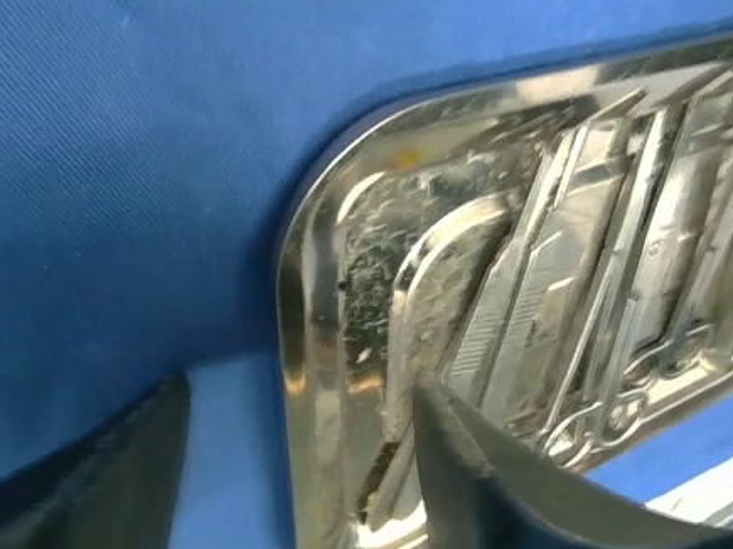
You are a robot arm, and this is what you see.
Could you tell me how far apart the spot at pixel column 203, row 366 and the spot at pixel column 283, row 51 really are? A rough figure will do.
7 centimetres
Give the 3D distance separating the spot at pixel column 100, row 384 and the spot at pixel column 647, row 489. A rough figure will do.
28 centimetres
Measure how far the spot at pixel column 103, row 138 and the spot at pixel column 184, row 480 are from each other. A rough figure will do.
9 centimetres
